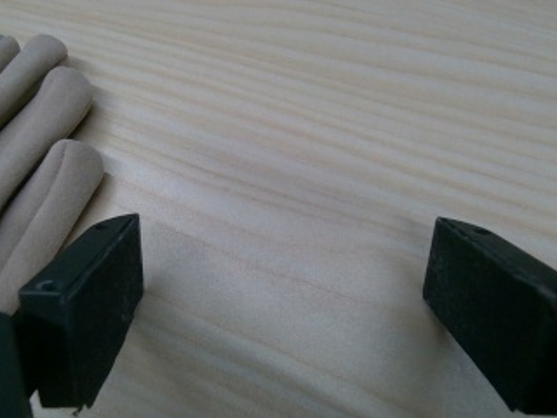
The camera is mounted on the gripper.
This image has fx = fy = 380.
Question: Of the two, the spot at (x=491, y=310) and the spot at (x=512, y=96), which one is farther back?
[A] the spot at (x=491, y=310)
[B] the spot at (x=512, y=96)
Answer: B

Question: Of the two, the spot at (x=340, y=392) and the spot at (x=348, y=176), which one is farther back?
[A] the spot at (x=348, y=176)
[B] the spot at (x=340, y=392)
Answer: A

Question: How much distance separates the camera from the spot at (x=533, y=159)?
[A] 7 cm
[B] 44 cm
[C] 24 cm
[D] 13 cm
Answer: D

Question: So how far away from us is the spot at (x=387, y=147) in this picture?
[A] 61 cm
[B] 29 cm
[C] 13 cm
[D] 6 cm
Answer: C

Question: What's the camera depth reading for the spot at (x=241, y=89)?
[A] 33 cm
[B] 51 cm
[C] 14 cm
[D] 22 cm
Answer: C

